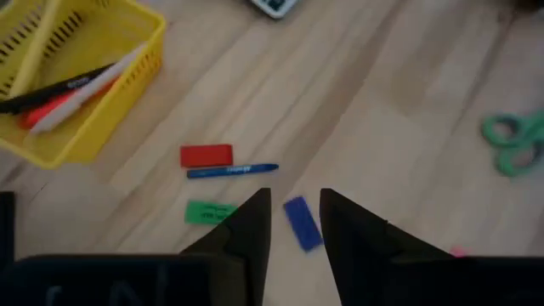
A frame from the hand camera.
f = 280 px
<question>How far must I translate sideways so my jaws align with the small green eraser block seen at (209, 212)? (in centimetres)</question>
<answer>left by 7.0 cm</answer>
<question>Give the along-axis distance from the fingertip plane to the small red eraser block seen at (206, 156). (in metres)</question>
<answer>approx. 0.153 m</answer>
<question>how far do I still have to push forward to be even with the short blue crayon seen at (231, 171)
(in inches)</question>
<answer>approx. 5.9 in</answer>
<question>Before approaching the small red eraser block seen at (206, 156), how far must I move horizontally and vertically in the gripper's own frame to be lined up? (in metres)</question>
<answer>left by 0.075 m and down by 0.036 m</answer>
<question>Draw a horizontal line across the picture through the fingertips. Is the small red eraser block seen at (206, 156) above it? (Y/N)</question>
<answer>Y</answer>
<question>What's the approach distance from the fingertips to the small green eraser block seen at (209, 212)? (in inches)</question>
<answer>approx. 4.9 in</answer>
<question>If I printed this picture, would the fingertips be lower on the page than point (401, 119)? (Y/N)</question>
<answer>Y</answer>
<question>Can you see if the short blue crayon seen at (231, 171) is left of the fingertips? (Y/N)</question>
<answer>Y</answer>
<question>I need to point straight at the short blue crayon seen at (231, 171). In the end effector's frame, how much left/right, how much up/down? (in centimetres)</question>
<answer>left by 5.1 cm and down by 5.0 cm</answer>
